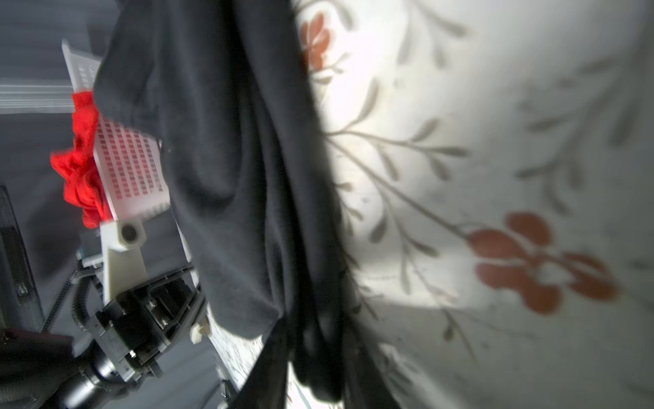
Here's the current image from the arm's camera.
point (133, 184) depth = 45 cm
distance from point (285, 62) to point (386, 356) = 10 cm
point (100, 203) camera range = 41 cm
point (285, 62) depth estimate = 7 cm
